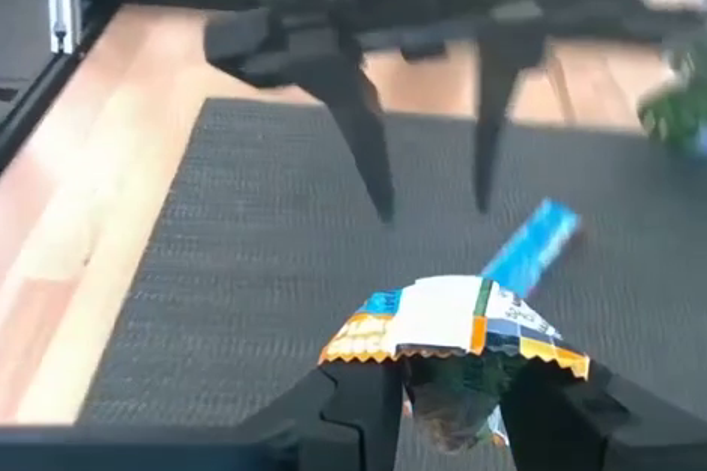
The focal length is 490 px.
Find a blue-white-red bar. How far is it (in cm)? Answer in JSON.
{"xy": [537, 237], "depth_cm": 36.3}
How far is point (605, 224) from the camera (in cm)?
40.1
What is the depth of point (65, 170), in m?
0.381
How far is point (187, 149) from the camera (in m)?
0.408
